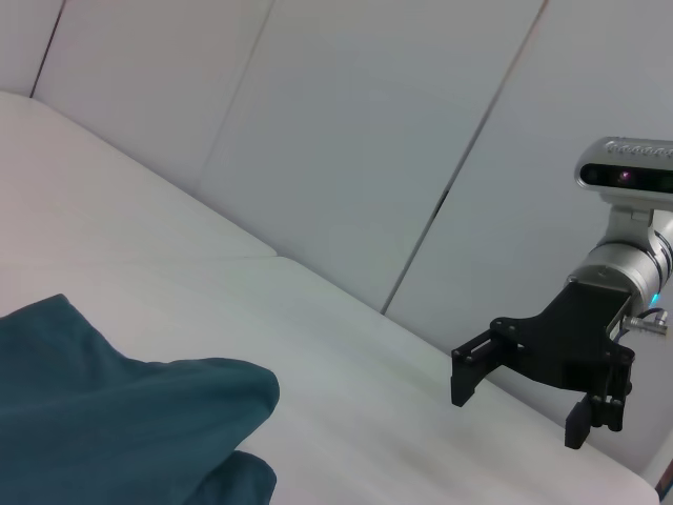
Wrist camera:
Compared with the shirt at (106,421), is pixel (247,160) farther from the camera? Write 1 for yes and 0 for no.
1

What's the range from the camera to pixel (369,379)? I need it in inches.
about 26.5 inches

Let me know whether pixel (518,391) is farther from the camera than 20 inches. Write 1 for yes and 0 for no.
1

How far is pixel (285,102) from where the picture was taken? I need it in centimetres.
about 97.2 centimetres

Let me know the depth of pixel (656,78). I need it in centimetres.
about 77.0 centimetres

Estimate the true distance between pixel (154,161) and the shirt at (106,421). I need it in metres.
about 0.750 metres

